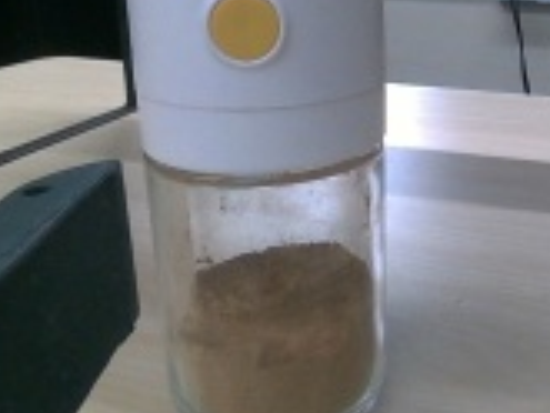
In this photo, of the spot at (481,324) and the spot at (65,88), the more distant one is the spot at (65,88).
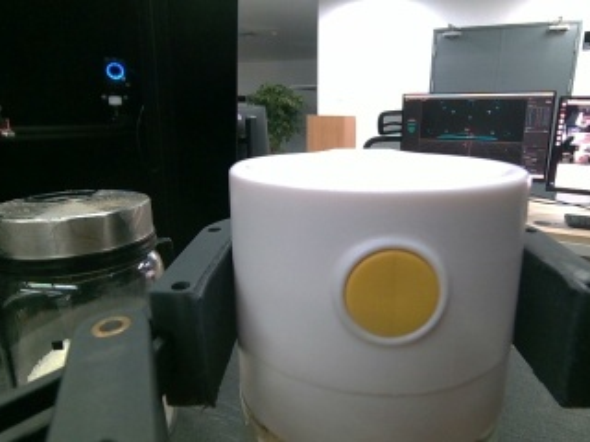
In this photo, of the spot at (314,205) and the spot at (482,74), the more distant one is the spot at (482,74).
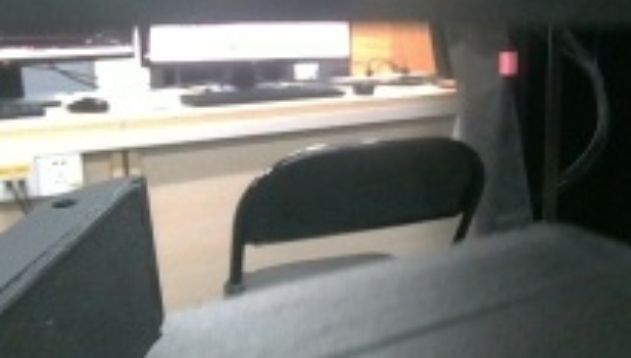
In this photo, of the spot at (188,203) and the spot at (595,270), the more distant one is the spot at (188,203).
